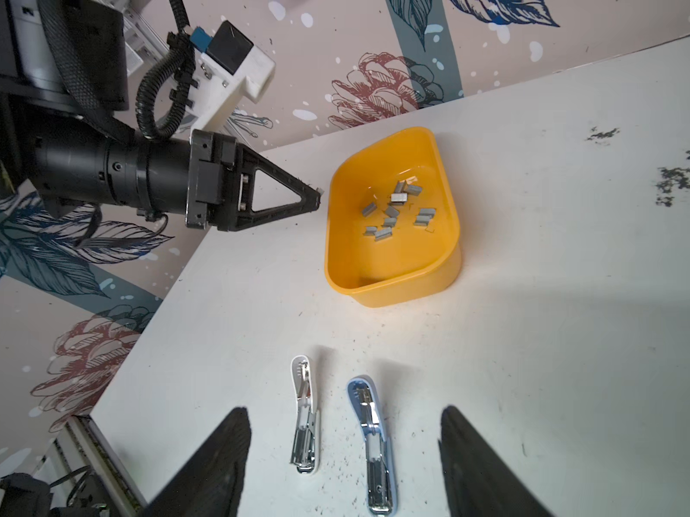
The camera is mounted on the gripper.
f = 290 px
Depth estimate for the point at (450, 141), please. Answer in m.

0.463 metres

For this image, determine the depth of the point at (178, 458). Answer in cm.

41.0 centimetres

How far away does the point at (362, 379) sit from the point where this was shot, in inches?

10.9 inches

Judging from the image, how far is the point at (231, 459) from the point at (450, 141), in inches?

19.2 inches

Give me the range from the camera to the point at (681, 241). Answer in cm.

25.0 centimetres

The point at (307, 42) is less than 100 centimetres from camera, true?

yes

